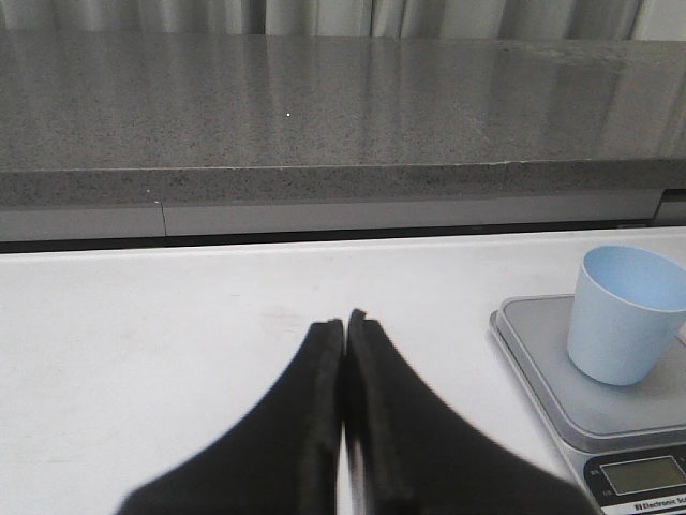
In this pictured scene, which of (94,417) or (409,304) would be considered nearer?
(94,417)

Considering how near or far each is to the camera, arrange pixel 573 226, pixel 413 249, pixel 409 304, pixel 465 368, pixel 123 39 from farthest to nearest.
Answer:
1. pixel 123 39
2. pixel 573 226
3. pixel 413 249
4. pixel 409 304
5. pixel 465 368

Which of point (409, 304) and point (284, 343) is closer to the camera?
point (284, 343)

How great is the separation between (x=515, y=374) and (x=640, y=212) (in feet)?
1.117

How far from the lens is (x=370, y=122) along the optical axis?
0.660m

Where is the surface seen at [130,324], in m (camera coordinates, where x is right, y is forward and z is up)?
(-0.192, 0.474, -0.081)

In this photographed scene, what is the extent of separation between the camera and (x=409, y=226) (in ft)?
2.022

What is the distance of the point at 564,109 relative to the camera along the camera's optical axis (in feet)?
2.383

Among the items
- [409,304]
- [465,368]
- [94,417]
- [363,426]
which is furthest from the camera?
[409,304]

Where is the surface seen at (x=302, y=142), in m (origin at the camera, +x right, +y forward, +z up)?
(-0.047, 0.600, 0.104)

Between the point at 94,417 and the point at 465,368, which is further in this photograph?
the point at 465,368

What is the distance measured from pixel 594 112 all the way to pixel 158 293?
60.9 cm

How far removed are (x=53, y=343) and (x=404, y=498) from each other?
18.58 inches

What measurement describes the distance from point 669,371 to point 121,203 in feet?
1.685

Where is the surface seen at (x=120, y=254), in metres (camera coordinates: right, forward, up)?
(-0.238, 0.564, -0.022)

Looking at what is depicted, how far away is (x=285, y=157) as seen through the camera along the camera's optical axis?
562mm

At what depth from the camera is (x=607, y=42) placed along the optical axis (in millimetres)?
1119

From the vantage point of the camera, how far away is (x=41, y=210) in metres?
0.541

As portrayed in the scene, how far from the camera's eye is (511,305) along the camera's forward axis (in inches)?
18.17

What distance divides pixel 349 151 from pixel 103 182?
25.5 centimetres

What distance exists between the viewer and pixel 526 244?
61.4 cm

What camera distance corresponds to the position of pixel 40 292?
50.7cm

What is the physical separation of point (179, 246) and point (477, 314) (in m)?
0.328
